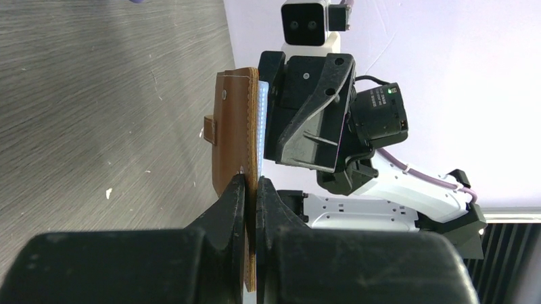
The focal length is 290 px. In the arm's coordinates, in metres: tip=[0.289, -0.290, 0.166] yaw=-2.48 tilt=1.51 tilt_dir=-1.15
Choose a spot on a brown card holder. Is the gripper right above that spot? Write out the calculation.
Brown card holder: pixel (229, 131)
Going straight down, the gripper lands at: (16, 200)
Error right in the picture ≈ -0.013 m (measured parallel to the ground, though from here the point appears right of the landing spot)
Error up in the picture ≈ 0.023 m
Picture right, in the arm's axes = (cos(yaw), sin(yaw)) = (cos(-2.48), sin(-2.48)) = (-0.789, -0.614)
Picture up, in the arm's axes = (-sin(yaw), cos(yaw)) = (0.614, -0.789)
Move = error right × picture right + error up × picture up = -0.013 × (-0.789, -0.614) + 0.023 × (0.614, -0.789) = (0.024, -0.010) m
Goal = tip + move = (0.289, -0.290) + (0.024, -0.010) = (0.313, -0.300) m
Length of the move = √(0.024² + (-0.010)²) = 0.026 m
Lined up (within 0.02 m)? 0.026 ≥ 0.02, so no
